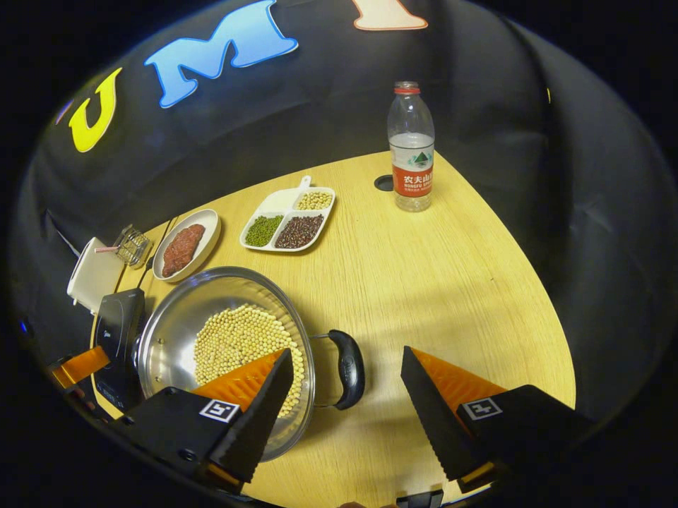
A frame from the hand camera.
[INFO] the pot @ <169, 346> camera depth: 9.8 inches
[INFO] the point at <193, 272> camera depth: 15.5 inches
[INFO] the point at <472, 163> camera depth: 19.4 inches
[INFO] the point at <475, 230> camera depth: 11.2 inches
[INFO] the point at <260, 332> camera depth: 10.6 inches
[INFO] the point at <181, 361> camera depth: 9.8 inches
